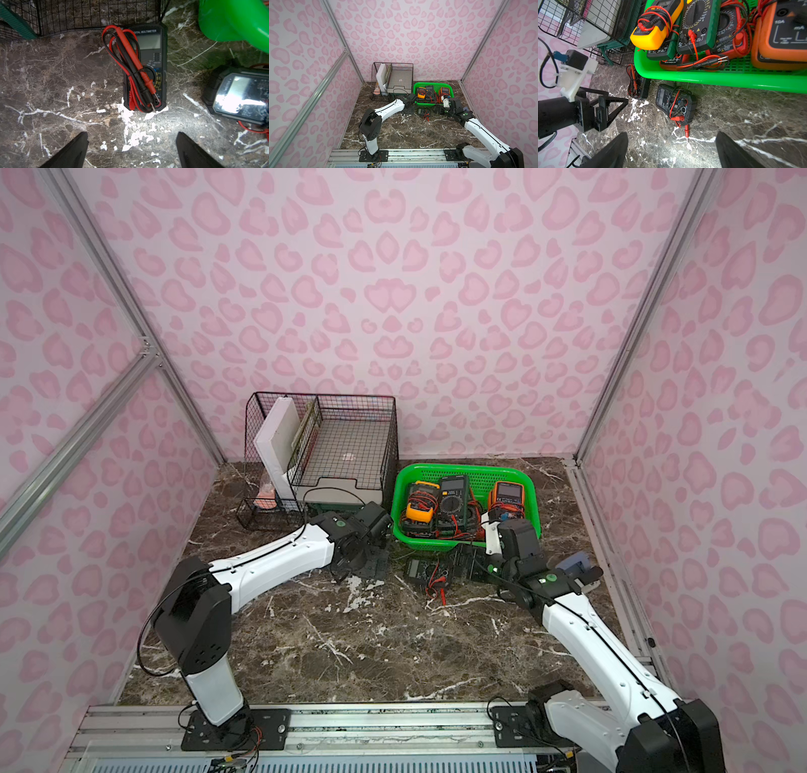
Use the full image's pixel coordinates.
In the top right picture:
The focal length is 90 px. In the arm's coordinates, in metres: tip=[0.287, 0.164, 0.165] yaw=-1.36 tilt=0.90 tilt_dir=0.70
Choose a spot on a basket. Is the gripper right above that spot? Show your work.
Basket: pixel (727, 81)
Where the gripper would land: (705, 125)
Error right in the picture ≈ 0.056 m
Error up in the picture ≈ 0.063 m
Picture right, in the arm's axes = (cos(yaw), sin(yaw)) = (cos(-1.36), sin(-1.36)) = (0.209, -0.978)
Picture up, in the arm's axes = (-sin(yaw), cos(yaw)) = (0.978, 0.209)
Move = error right · picture right + error up · picture up = 0.056 · (0.209, -0.978) + 0.063 · (0.978, 0.209) = (0.073, -0.042) m
New position = tip + move = (0.287, 0.164) + (0.073, -0.042) = (0.360, 0.122) m
Length of the move = √(0.073² + (-0.042)²) = 0.084 m
Lined up (within 0.02 m)? 0.084 ≥ 0.02, so no
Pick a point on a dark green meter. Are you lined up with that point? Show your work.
Dark green meter: pixel (697, 25)
Where the gripper would land: (705, 125)
Error right in the picture ≈ 0.023 m, after correcting for the viewing angle (in raw pixels, the point is left of the landing spot)
Error up in the picture ≈ 0.172 m
Picture right, in the arm's axes = (cos(yaw), sin(yaw)) = (cos(-1.36), sin(-1.36)) = (0.209, -0.978)
Picture up, in the arm's axes = (-sin(yaw), cos(yaw)) = (0.978, 0.209)
Move = error right · picture right + error up · picture up = 0.023 · (0.209, -0.978) + 0.172 · (0.978, 0.209) = (0.173, 0.013) m
New position = tip + move = (0.287, 0.164) + (0.173, 0.013) = (0.460, 0.177) m
Length of the move = √(0.173² + 0.013²) = 0.173 m
Lined up (within 0.02 m)? 0.173 ≥ 0.02, so no
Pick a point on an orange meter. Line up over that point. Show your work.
Orange meter: pixel (777, 36)
Where the gripper would land: (705, 125)
Error right in the picture ≈ 0.114 m
Error up in the picture ≈ 0.104 m
Picture right, in the arm's axes = (cos(yaw), sin(yaw)) = (cos(-1.36), sin(-1.36)) = (0.209, -0.978)
Picture up, in the arm's axes = (-sin(yaw), cos(yaw)) = (0.978, 0.209)
Move = error right · picture right + error up · picture up = 0.114 · (0.209, -0.978) + 0.104 · (0.978, 0.209) = (0.126, -0.090) m
New position = tip + move = (0.287, 0.164) + (0.126, -0.090) = (0.413, 0.074) m
Length of the move = √(0.126² + (-0.090)²) = 0.155 m
Lined up to begin with (within 0.02 m)? 0.155 ≥ 0.02, so no
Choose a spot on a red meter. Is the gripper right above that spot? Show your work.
Red meter: pixel (740, 46)
Where the gripper would land: (705, 125)
Error right in the picture ≈ 0.086 m
Error up in the picture ≈ 0.132 m
Picture right, in the arm's axes = (cos(yaw), sin(yaw)) = (cos(-1.36), sin(-1.36)) = (0.209, -0.978)
Picture up, in the arm's axes = (-sin(yaw), cos(yaw)) = (0.978, 0.209)
Move = error right · picture right + error up · picture up = 0.086 · (0.209, -0.978) + 0.132 · (0.978, 0.209) = (0.147, -0.057) m
New position = tip + move = (0.287, 0.164) + (0.147, -0.057) = (0.434, 0.107) m
Length of the move = √(0.147² + (-0.057)²) = 0.158 m
Lined up (within 0.02 m)? 0.158 ≥ 0.02, so no
